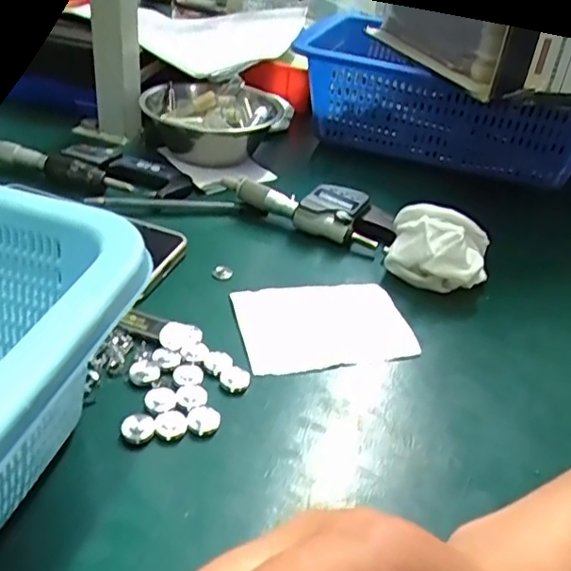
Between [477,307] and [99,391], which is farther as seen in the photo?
[477,307]

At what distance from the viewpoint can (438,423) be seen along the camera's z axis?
314 millimetres

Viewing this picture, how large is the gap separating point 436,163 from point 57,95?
1.287ft

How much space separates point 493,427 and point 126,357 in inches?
8.01

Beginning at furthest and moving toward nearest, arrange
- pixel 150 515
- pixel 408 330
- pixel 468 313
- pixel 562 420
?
pixel 468 313
pixel 408 330
pixel 562 420
pixel 150 515

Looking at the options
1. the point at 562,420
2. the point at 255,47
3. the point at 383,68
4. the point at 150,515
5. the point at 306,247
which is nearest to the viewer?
the point at 150,515

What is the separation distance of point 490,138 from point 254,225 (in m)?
0.242

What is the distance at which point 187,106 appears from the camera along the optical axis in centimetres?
56.2

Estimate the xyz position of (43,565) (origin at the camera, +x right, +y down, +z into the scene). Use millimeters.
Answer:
(-96, 111, 235)

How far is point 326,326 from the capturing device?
1.233ft

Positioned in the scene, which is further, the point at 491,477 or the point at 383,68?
the point at 383,68

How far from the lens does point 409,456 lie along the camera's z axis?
295mm

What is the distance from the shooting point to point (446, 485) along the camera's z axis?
0.283 m

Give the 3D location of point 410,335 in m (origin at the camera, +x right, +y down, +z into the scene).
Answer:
(0.077, 0.031, 0.364)

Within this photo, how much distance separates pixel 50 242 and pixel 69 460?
100mm

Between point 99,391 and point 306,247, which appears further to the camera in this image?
point 306,247

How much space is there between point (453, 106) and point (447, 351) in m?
0.257

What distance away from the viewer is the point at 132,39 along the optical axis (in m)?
0.526

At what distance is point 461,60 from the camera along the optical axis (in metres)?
0.492

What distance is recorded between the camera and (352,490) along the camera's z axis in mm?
275

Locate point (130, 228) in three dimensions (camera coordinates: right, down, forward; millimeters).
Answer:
(-65, -24, 246)

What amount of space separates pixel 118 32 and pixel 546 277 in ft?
1.345

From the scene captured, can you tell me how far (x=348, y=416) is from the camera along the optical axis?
1.028ft
